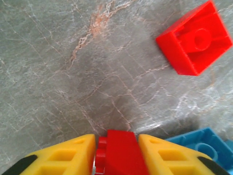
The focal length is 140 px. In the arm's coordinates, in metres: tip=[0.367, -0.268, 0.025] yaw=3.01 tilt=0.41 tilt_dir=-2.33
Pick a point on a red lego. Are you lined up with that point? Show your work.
Red lego: pixel (119, 158)
Going straight down, the gripper lands at: (116, 140)
Gap right in the picture ≈ -0.003 m
Gap up in the picture ≈ 0.000 m
Picture right, in the arm's axes = (cos(yaw), sin(yaw)) = (cos(3.01), sin(3.01)) = (-0.991, 0.131)
Picture up, in the arm's axes = (-sin(yaw), cos(yaw)) = (-0.131, -0.991)
Move = gap right * picture right + gap up * picture up = -0.003 * (-0.991, 0.131) + 0.000 * (-0.131, -0.991) = (0.003, 0.000) m
Goal = tip + move = (0.367, -0.268) + (0.003, 0.000) = (0.370, -0.268) m
Distance to move = sqrt(0.003^2 + 0.000^2) = 0.003 m
Lined up (within 0.02 m)? 0.003 < 0.02, so yes
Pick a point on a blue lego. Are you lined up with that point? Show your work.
Blue lego: pixel (204, 146)
Going straight down, the gripper lands at: (116, 140)
Gap right in the picture ≈ 0.061 m
Gap up in the picture ≈ -0.008 m
Picture right, in the arm's axes = (cos(yaw), sin(yaw)) = (cos(3.01), sin(3.01)) = (-0.991, 0.131)
Picture up, in the arm's axes = (-sin(yaw), cos(yaw)) = (-0.131, -0.991)
Move = gap right * picture right + gap up * picture up = 0.061 * (-0.991, 0.131) + (-0.008) * (-0.131, -0.991) = (-0.059, 0.016) m
Goal = tip + move = (0.367, -0.268) + (-0.059, 0.016) = (0.308, -0.252) m
Distance to move = sqrt((-0.059)^2 + 0.016^2) = 0.061 m
Lined up (within 0.02 m)? 0.061 >= 0.02, so no
